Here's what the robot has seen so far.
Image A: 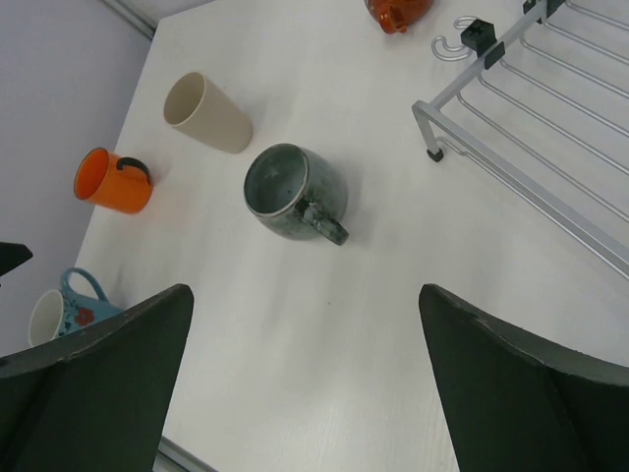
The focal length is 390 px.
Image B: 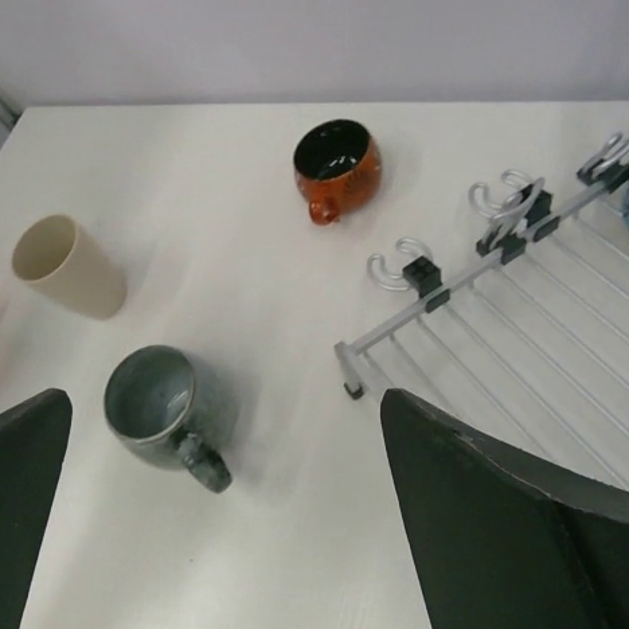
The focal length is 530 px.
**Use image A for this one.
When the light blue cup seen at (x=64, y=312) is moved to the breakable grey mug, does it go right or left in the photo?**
right

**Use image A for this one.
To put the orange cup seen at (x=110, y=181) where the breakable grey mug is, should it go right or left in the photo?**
right

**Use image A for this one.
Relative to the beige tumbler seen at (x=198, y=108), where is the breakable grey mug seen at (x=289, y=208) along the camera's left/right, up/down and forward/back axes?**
11.5 cm to the right / 12.7 cm down / 8.9 cm back

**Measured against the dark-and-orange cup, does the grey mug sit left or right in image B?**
left

